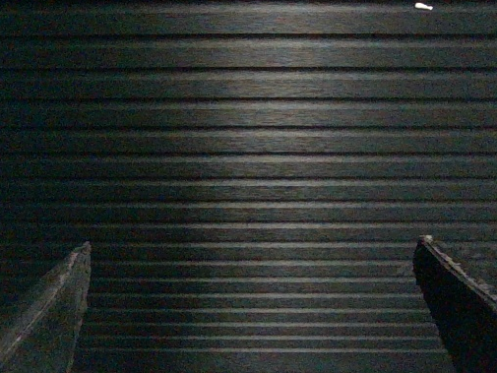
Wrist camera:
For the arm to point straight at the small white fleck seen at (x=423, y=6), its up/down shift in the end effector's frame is 3 cm up.
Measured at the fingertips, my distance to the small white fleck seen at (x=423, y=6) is 24 cm.
